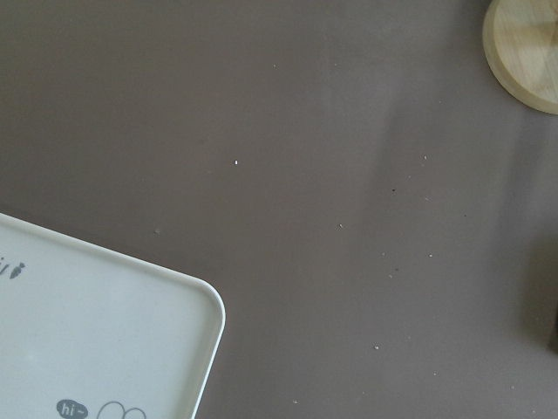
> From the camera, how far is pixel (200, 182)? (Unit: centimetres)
37.8
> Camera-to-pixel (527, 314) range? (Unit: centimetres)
36.2
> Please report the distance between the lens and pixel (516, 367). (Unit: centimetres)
35.6
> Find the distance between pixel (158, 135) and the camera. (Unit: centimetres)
38.4
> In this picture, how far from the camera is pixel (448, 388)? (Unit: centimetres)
35.3
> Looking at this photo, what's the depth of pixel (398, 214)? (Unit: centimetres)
37.4
